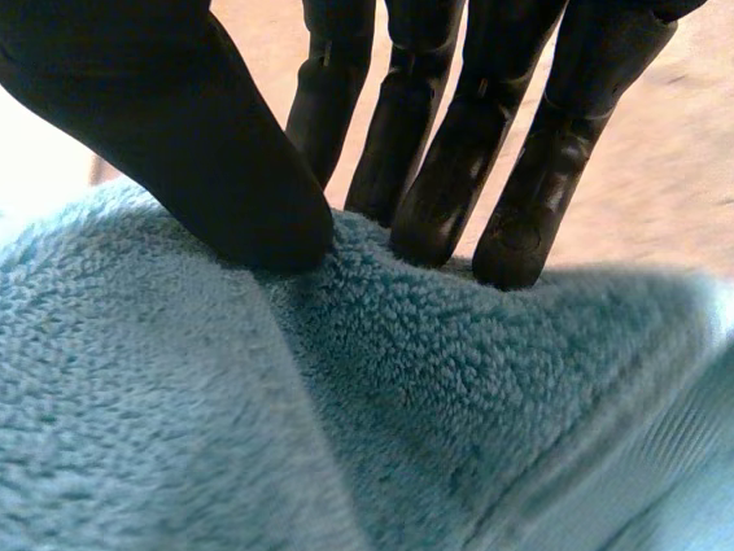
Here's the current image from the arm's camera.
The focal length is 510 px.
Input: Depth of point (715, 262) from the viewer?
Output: 56.4 centimetres.
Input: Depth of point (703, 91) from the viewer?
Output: 56.7 centimetres.
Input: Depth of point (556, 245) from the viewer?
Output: 62.9 centimetres.
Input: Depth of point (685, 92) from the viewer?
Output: 57.4 centimetres.
